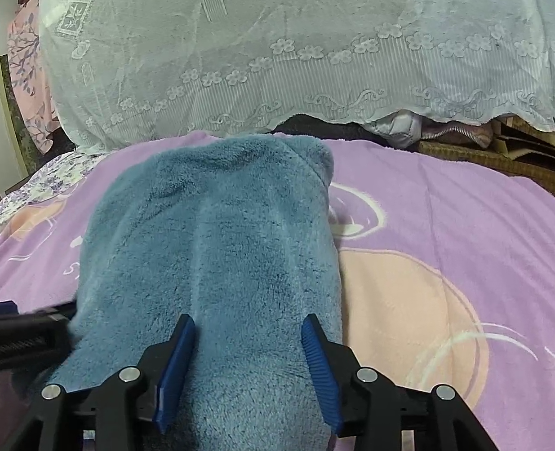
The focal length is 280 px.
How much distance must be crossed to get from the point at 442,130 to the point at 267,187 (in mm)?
463

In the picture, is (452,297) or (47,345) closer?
(47,345)

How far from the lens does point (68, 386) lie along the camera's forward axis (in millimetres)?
78

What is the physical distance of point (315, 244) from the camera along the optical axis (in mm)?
143

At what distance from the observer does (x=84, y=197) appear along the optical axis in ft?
1.386

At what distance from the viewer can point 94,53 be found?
55.5 cm

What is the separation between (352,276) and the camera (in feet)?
0.653

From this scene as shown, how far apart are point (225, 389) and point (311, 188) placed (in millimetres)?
121

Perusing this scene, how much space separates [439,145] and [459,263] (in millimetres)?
355

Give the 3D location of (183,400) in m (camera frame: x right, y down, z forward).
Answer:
(-0.032, 0.062, 0.079)

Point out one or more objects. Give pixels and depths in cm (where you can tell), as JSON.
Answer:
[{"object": "purple blanket", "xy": [472, 227], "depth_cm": 22.1}, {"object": "white lace cover", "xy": [293, 47]}, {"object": "blue fleece garment", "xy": [212, 254], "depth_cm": 13.3}]

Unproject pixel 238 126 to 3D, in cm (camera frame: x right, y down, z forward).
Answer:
(-8.4, -22.8, 60.5)

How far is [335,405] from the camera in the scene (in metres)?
0.064

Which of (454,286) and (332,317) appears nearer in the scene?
(332,317)

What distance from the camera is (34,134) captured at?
0.948 m

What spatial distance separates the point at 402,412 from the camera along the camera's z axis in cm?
6.0

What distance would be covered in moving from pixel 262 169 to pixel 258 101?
1.497 ft

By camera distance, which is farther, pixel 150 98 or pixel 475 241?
pixel 150 98
